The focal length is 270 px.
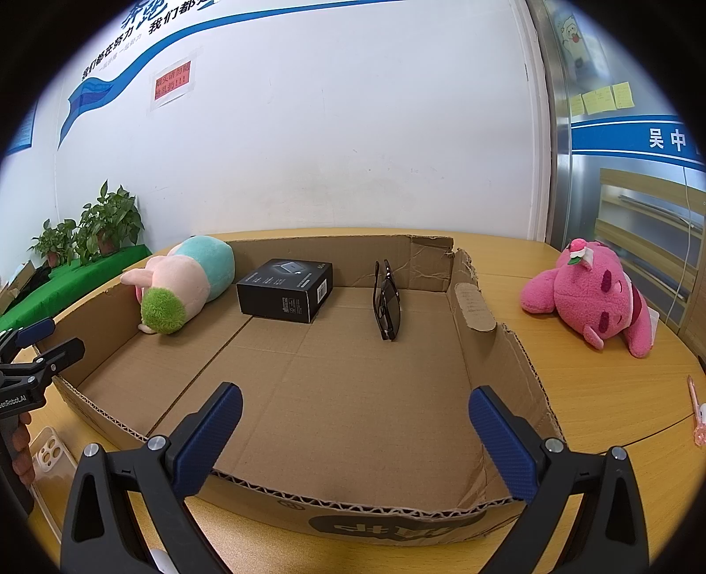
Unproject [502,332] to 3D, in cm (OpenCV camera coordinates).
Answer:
(10.4, 1.9, 17.0)

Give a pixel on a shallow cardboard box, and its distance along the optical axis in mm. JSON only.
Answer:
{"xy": [521, 366], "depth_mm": 138}

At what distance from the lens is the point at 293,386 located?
0.749ft

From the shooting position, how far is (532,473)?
0.053 meters

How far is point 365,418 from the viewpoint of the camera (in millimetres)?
195

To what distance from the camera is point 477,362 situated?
0.214 meters

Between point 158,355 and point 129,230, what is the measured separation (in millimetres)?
1134

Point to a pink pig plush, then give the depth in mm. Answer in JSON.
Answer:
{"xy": [185, 282], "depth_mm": 293}

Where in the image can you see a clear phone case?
[48,459]

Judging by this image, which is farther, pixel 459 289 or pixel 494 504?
pixel 459 289

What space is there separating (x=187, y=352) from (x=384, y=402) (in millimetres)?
225

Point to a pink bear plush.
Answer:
(591, 296)

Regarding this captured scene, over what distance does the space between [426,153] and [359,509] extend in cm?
89.0

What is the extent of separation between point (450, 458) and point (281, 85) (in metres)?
1.055

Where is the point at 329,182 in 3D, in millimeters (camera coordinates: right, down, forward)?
(-82, -409, 830)

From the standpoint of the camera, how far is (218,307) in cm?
36.3

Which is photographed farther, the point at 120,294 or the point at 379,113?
the point at 379,113

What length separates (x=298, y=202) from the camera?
87.5cm

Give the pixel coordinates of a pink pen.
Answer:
(696, 410)

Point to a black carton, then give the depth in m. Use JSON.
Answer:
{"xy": [284, 289], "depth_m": 0.310}

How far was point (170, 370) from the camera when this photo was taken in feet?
0.779

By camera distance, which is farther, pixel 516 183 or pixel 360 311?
pixel 516 183

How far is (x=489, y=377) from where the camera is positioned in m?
0.184
